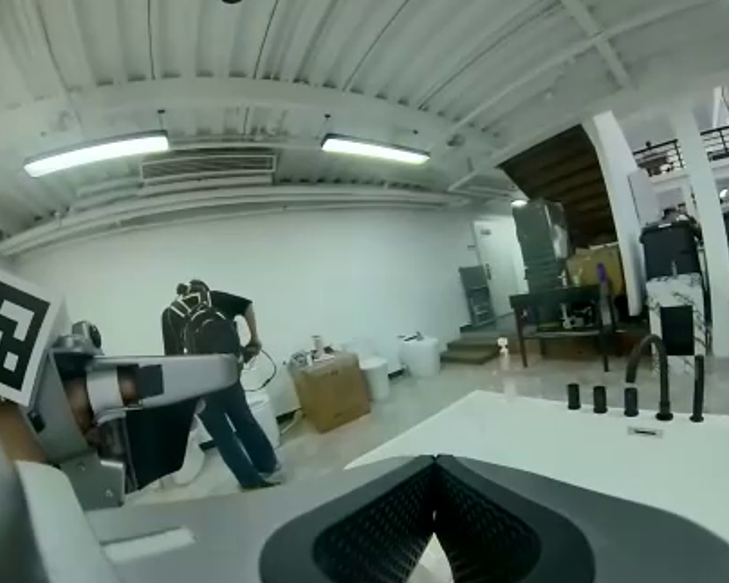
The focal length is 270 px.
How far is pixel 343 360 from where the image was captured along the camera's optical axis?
8.668 ft

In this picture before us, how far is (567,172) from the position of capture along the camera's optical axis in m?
2.898

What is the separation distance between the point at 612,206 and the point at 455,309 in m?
2.804

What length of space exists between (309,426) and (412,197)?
317.0 centimetres

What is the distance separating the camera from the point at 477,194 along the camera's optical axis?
409.8 centimetres

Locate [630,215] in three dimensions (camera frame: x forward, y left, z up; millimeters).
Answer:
(2225, -3070, 1035)

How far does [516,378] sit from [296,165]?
3396 mm

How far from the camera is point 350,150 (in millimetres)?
2431

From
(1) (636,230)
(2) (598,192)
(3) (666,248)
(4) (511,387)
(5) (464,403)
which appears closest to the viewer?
(4) (511,387)

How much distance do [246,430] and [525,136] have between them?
3803mm

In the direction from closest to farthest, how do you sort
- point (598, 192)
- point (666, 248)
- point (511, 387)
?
point (511, 387), point (666, 248), point (598, 192)

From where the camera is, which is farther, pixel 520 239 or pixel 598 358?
pixel 520 239

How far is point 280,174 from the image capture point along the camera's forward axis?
10.667 feet

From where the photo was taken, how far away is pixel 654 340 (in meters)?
0.413

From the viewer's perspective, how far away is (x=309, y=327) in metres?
3.322

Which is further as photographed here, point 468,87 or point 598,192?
point 598,192

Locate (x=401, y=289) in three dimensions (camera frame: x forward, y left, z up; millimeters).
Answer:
(3943, -528, 32)

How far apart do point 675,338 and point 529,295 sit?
1.453m

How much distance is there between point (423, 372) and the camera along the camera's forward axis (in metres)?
3.385

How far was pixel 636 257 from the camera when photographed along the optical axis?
206.8 cm

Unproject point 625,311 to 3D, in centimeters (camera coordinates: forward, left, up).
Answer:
(211.9, -284.2, -15.4)

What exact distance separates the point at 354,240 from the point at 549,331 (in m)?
2.724

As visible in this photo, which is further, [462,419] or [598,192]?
[598,192]
